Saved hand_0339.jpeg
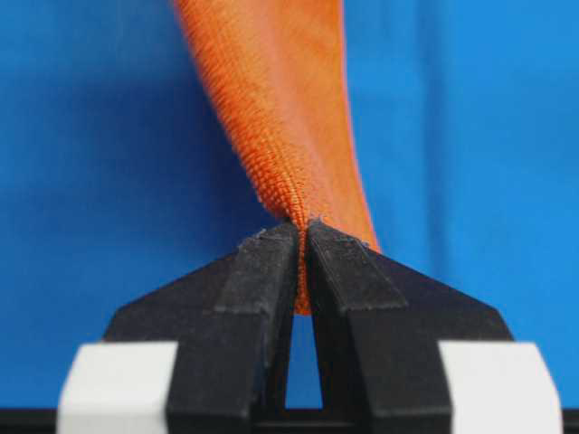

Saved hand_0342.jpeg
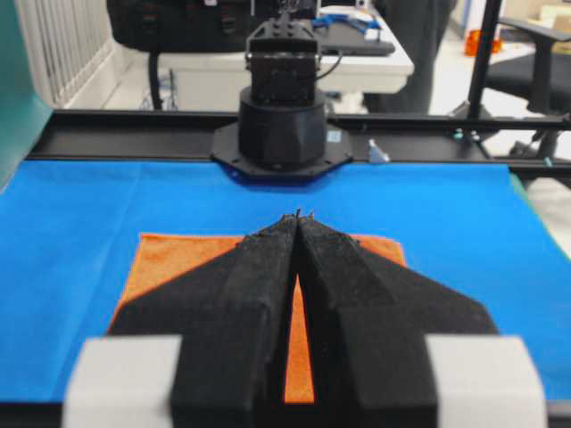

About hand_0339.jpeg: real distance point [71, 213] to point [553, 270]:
25.1 centimetres.
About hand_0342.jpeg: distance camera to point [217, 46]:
132.3 centimetres.
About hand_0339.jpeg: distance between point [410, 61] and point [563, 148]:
9.5 centimetres.
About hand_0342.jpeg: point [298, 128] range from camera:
75.9 centimetres.
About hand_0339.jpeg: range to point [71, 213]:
29.0 centimetres.
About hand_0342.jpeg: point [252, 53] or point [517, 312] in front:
Point [517, 312].
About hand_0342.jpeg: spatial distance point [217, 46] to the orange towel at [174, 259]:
82.2 centimetres.
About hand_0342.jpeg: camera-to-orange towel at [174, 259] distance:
62.7 centimetres.
